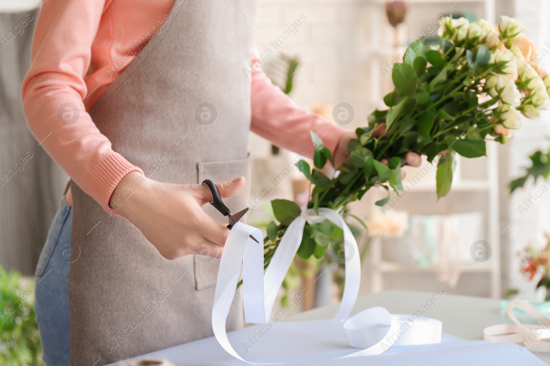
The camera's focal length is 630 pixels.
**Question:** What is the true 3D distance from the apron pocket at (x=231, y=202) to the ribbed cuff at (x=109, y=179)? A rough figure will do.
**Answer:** 24 cm

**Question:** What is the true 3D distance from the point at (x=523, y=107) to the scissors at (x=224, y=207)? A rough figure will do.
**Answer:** 47 cm

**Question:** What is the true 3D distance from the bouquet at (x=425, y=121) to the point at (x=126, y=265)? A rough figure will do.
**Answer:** 49 cm

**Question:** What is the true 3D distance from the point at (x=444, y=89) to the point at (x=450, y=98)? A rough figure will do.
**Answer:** 2 cm

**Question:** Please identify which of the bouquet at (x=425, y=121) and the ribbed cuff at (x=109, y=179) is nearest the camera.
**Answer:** the ribbed cuff

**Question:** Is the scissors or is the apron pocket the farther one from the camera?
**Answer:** the apron pocket

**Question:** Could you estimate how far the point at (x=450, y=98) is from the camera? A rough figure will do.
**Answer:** 97 cm

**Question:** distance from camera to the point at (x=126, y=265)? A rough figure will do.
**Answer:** 90 cm

